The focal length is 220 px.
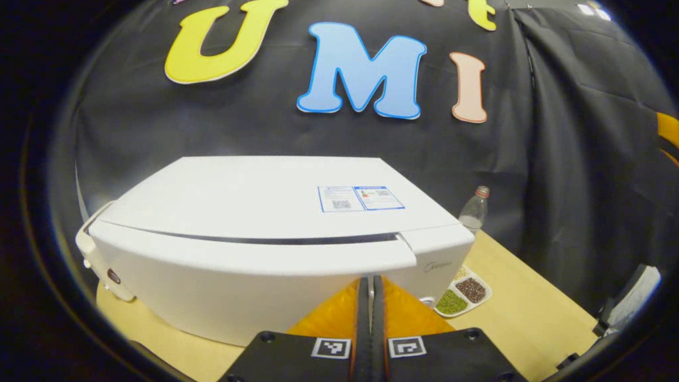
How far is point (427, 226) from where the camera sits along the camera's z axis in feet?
0.617

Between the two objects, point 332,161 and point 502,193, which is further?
point 502,193

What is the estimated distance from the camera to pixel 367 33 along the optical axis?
0.446 meters

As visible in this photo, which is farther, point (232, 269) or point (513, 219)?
point (513, 219)

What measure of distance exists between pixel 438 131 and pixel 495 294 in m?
0.555

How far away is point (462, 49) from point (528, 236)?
0.938 metres

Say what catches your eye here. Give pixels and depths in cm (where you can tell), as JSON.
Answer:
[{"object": "desk", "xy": [526, 319]}, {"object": "microwave", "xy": [260, 205], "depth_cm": 20.7}]

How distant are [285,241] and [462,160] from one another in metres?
0.671

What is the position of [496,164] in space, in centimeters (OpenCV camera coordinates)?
(59.4, -11.2, 65.0)

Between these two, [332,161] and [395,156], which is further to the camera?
[395,156]

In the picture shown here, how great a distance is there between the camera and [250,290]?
14.4 centimetres

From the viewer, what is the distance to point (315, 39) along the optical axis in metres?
0.431

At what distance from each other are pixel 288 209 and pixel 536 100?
1070 mm

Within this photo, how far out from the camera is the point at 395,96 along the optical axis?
1.733 feet

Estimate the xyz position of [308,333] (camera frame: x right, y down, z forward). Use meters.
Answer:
(-0.018, 0.080, 0.083)

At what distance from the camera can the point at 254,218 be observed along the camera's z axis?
18.5 cm

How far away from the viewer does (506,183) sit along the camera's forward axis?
670mm

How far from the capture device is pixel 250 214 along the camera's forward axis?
7.52 inches
